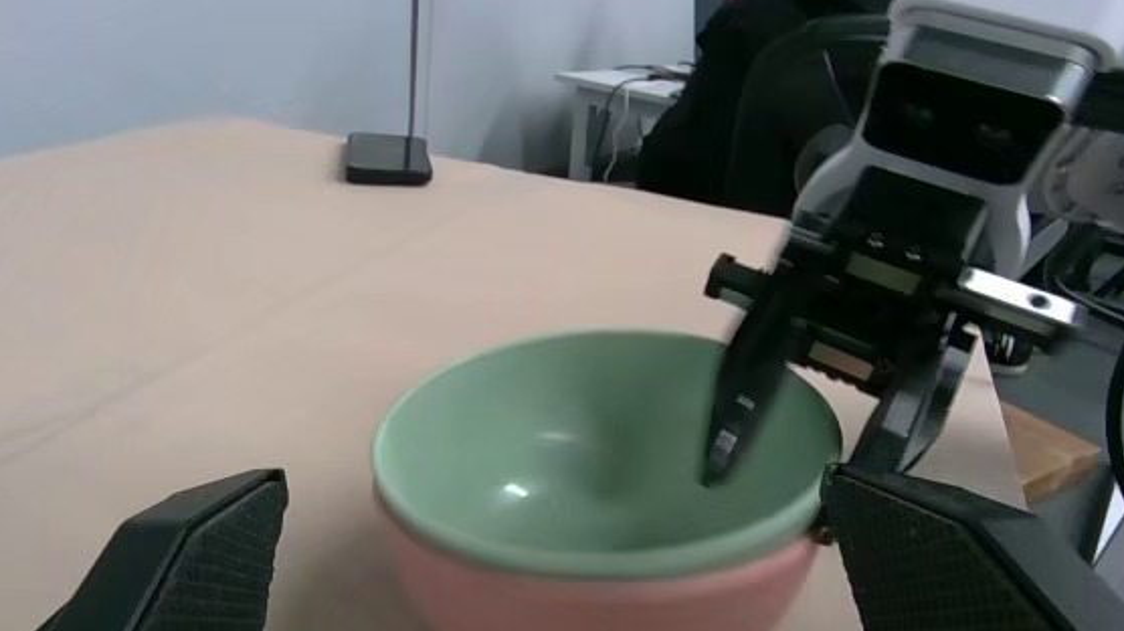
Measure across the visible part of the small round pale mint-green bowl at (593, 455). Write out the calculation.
Real size ≈ 12.2 cm
Endpoints: (375, 455), (837, 455)
Size in the image = 837 - 375 = 462 px
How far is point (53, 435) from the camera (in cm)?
33.3
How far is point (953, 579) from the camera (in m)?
0.07
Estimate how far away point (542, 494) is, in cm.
27.1
